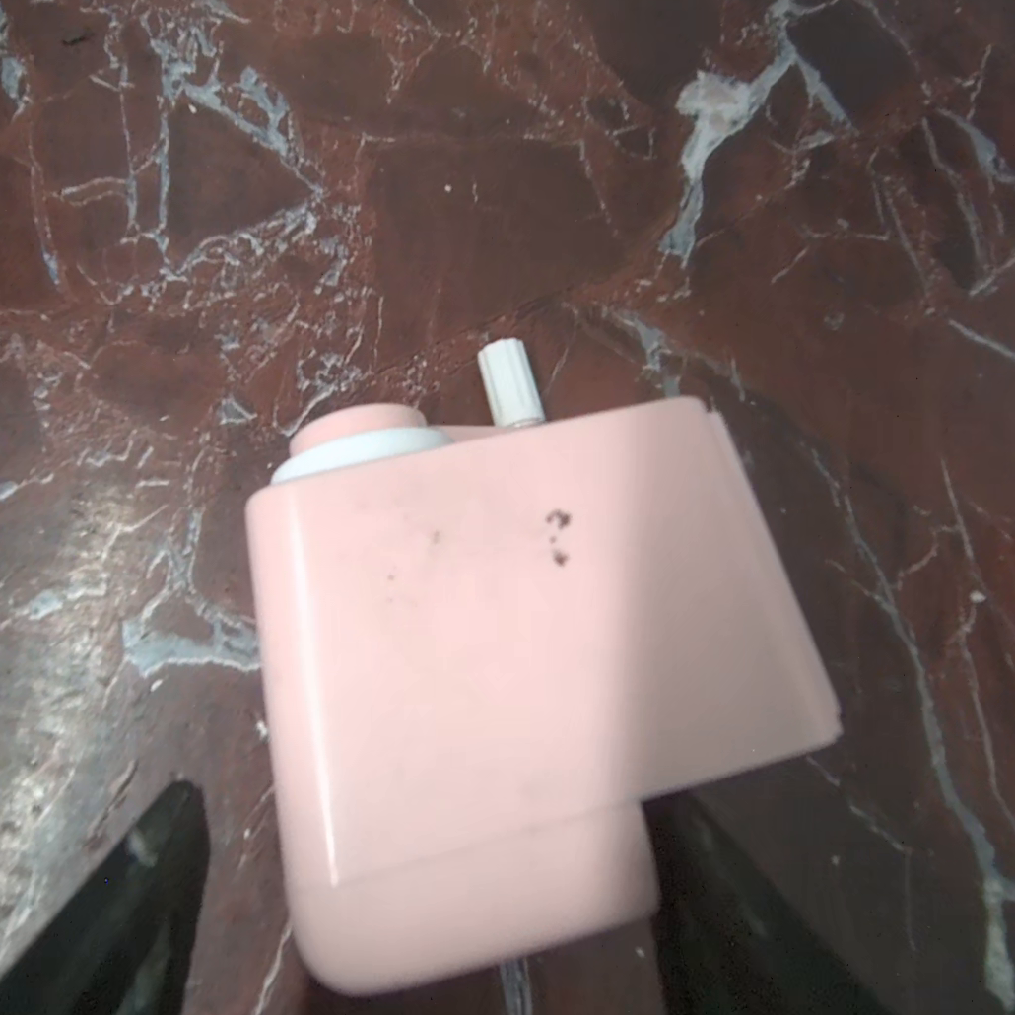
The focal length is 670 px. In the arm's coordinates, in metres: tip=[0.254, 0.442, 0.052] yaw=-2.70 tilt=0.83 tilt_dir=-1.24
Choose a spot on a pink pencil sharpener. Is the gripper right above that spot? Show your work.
Pink pencil sharpener: pixel (537, 647)
Where the gripper would land: (423, 815)
Error right in the image ≈ 0.013 m
Error up in the image ≈ 0.020 m
Image right, in the arm's axes = (cos(yaw), sin(yaw)) = (cos(-2.70), sin(-2.70)) = (-0.904, -0.427)
Image up, in the arm's axes = (-sin(yaw), cos(yaw)) = (0.427, -0.904)
Move = error right · image right + error up · image up = 0.013 · (-0.904, -0.427) + 0.020 · (0.427, -0.904) = (-0.003, -0.024) m
Goal = tip + move = (0.254, 0.442) + (-0.003, -0.024) = (0.251, 0.418) m
Distance to move = √((-0.003)² + (-0.024)²) = 0.024 m
Lined up (within 0.02 m)? 0.024 ≥ 0.02, so no
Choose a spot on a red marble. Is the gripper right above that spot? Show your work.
Red marble: pixel (905, 151)
Where the gripper would land: (423, 815)
Error right in the image ≈ 0.145 m
Error up in the image ≈ 0.158 m
Image right, in the arm's axes = (cos(yaw), sin(yaw)) = (cos(-2.70), sin(-2.70)) = (-0.904, -0.427)
Image up, in the arm's axes = (-sin(yaw), cos(yaw)) = (0.427, -0.904)
Move = error right · image right + error up · image up = 0.145 · (-0.904, -0.427) + 0.158 · (0.427, -0.904) = (-0.064, -0.205) m
Goal = tip + move = (0.254, 0.442) + (-0.064, -0.205) = (0.190, 0.237) m
Distance to move = √((-0.064)² + (-0.205)²) = 0.215 m
Lined up (within 0.02 m)? 0.215 ≥ 0.02, so no
